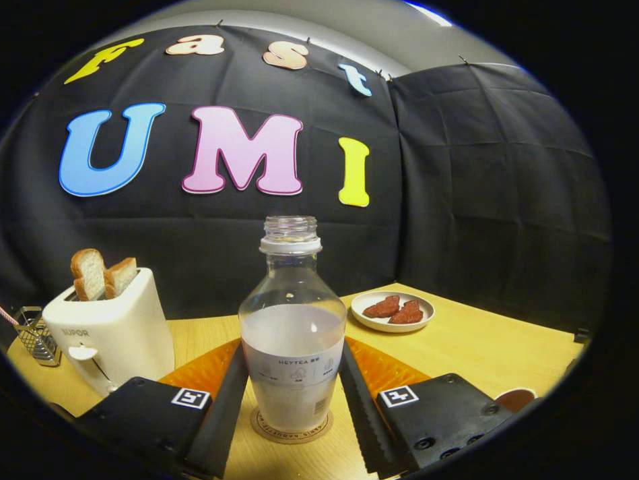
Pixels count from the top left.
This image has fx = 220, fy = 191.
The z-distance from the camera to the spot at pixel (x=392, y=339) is 14.1 inches.
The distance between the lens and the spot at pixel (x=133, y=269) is 8.5 inches.
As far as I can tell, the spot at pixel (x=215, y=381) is 3.0 inches from the camera.
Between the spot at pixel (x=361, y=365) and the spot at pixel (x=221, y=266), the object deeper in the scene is the spot at pixel (x=221, y=266).
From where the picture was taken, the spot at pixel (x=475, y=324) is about 14.6 inches away.
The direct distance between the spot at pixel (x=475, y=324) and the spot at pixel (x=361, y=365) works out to 17.8 inches.
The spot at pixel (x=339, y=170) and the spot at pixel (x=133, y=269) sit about 27.4 inches from each other.
